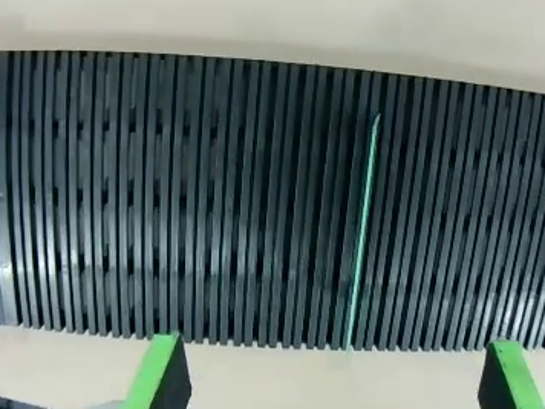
| sensor-to-spot at pixel (411, 311) distance | 34.4 cm |
| straight-line distance the spot at pixel (411, 311) to the spot at pixel (124, 218) | 19.0 cm |
| the spot at pixel (212, 259) ↔ the spot at pixel (542, 164) distance | 21.8 cm |
| sensor-to-spot at pixel (144, 57) distance | 29.9 cm |
| the spot at pixel (212, 259) camera distance | 33.0 cm |
| range the spot at pixel (282, 9) to the spot at pixel (144, 57) | 8.6 cm |
| the spot at pixel (542, 164) z-depth | 32.1 cm |
